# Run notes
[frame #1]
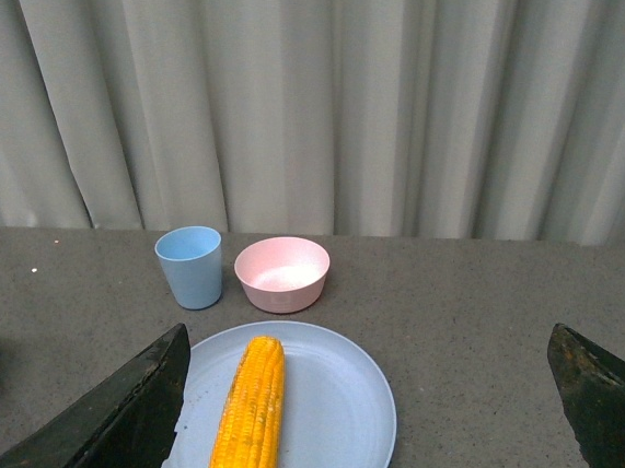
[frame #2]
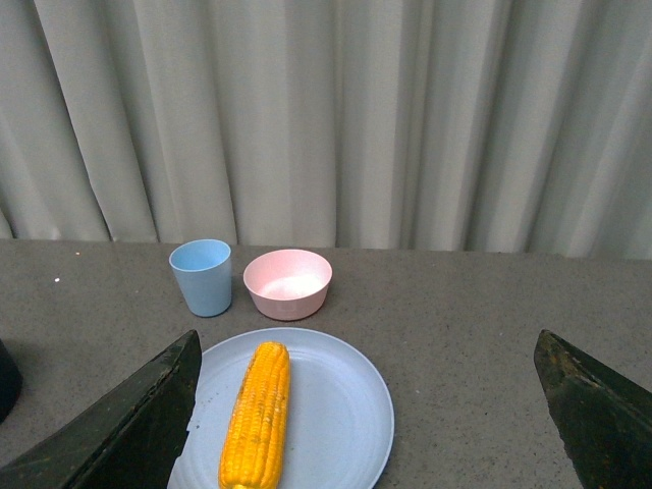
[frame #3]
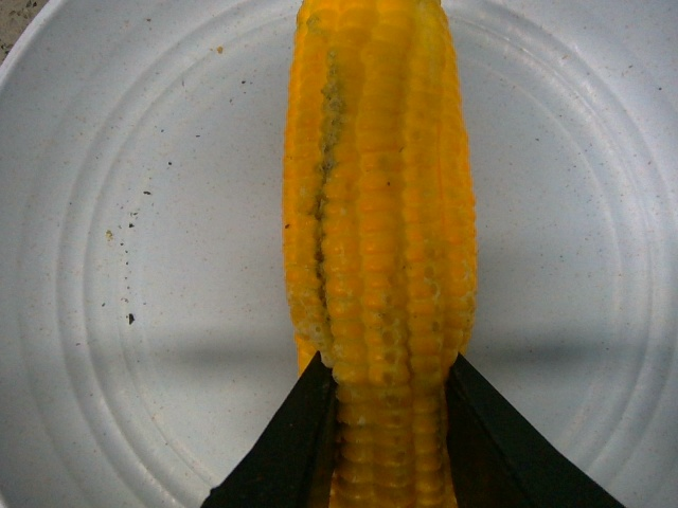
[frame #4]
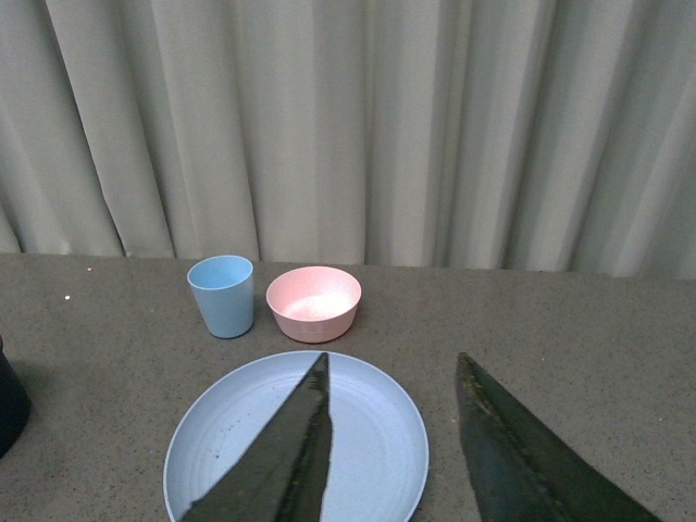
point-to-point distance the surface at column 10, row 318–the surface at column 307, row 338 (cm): 41.6
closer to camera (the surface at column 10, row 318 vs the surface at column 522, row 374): surface at column 522, row 374
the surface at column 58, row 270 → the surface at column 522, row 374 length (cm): 69.7
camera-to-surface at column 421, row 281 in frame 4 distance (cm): 65.2
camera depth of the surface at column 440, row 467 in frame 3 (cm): 8.6
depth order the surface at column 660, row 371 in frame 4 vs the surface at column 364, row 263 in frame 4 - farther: surface at column 364, row 263 in frame 4
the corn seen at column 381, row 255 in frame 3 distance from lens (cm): 7.9
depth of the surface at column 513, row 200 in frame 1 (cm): 65.4
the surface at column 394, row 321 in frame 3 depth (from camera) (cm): 8.0
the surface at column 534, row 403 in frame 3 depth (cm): 12.8
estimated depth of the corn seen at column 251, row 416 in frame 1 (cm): 34.7
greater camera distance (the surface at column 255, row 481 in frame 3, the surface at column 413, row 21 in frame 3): surface at column 413, row 21 in frame 3
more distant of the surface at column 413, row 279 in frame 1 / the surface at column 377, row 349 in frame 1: surface at column 413, row 279 in frame 1
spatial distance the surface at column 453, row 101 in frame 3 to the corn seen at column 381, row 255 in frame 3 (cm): 3.6
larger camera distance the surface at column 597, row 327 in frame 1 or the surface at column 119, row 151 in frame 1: surface at column 119, row 151 in frame 1
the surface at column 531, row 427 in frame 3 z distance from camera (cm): 7.0
